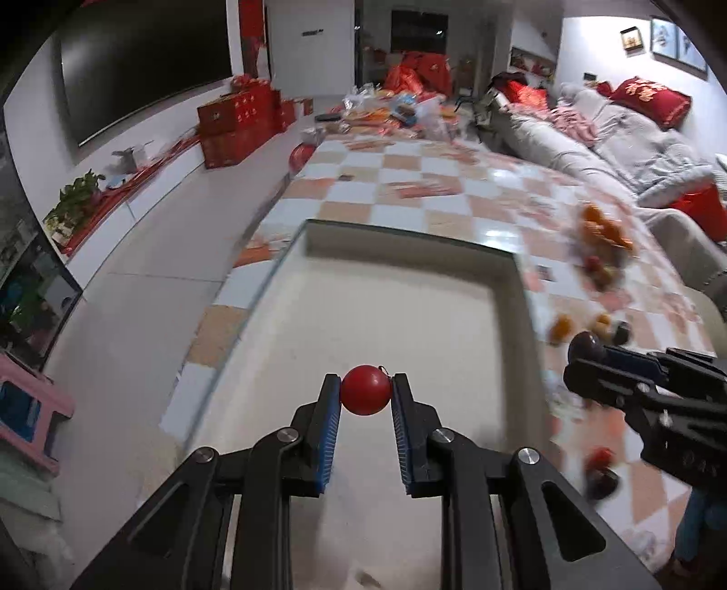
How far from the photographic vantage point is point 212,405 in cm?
15.9

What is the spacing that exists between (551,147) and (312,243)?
1.695 metres

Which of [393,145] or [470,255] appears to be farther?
[393,145]

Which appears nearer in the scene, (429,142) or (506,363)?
(506,363)

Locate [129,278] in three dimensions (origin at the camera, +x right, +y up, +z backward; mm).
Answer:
(-1204, 160, -1038)

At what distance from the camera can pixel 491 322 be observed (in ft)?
0.744

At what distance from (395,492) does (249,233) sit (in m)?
1.324

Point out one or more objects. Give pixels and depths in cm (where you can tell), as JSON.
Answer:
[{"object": "dark television", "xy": [136, 59]}, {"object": "grey sofa", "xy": [636, 150]}, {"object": "glossy checked tablecloth", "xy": [409, 182], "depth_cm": 39.0}, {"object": "smooth matt red fruit", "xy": [366, 396], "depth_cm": 11.0}]

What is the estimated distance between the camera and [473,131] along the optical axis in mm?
2416

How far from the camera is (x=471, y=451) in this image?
69 mm

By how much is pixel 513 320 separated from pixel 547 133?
1.861 m

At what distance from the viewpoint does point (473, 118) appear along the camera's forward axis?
2.328 m

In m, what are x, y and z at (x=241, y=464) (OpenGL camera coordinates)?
(-0.037, -0.046, -0.069)

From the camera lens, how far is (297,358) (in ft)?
0.660

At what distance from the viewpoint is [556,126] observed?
1344mm

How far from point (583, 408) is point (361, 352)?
0.198 metres

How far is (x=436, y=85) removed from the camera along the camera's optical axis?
1869 mm

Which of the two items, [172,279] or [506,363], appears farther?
[172,279]
